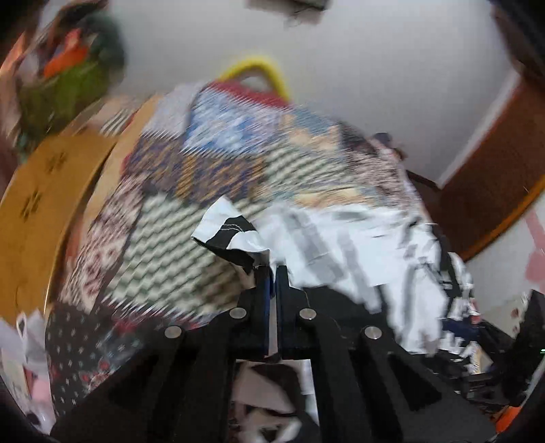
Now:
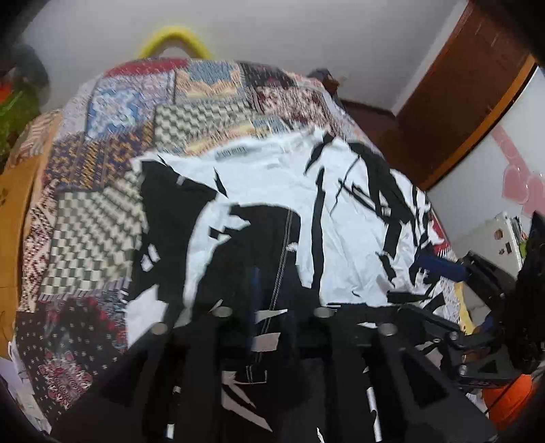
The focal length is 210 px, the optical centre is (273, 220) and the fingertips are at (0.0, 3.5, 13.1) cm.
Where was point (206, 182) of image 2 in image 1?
[329, 240]
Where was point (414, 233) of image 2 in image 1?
[461, 305]
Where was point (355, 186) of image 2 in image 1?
[432, 263]
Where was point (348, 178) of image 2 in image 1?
[428, 256]
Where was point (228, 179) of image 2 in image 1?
[346, 242]
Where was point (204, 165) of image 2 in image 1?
[327, 222]
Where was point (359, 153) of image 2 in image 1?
[437, 237]
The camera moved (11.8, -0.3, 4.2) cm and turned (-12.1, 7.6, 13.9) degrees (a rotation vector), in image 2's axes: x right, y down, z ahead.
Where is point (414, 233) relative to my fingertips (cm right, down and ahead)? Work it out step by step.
Same point in image 1: (461, 305)
Lens distortion: too large to triangulate
Depth ≈ 26.5 cm
Right of the camera ≈ 21.3 cm
Down from the camera ≈ 2.0 cm
Offset = (right, down, depth) - fingertips = (21.3, 2.0, 26.5) - (0.0, 3.5, 13.1) = (21.3, -1.5, 13.4) cm
Would closing now pinch that exact spot? no
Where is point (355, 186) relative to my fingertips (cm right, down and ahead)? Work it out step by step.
Same point in image 1: (432, 263)
Lens distortion: too large to triangulate
Depth ≈ 28.3 cm
Right of the camera ≈ 11.8 cm
Down from the camera ≈ -4.9 cm
Offset = (right, down, depth) - fingertips = (11.8, -4.9, 28.3) - (0.0, 3.5, 13.1) = (11.8, -8.4, 15.2) cm
Would closing now pinch that exact spot? no
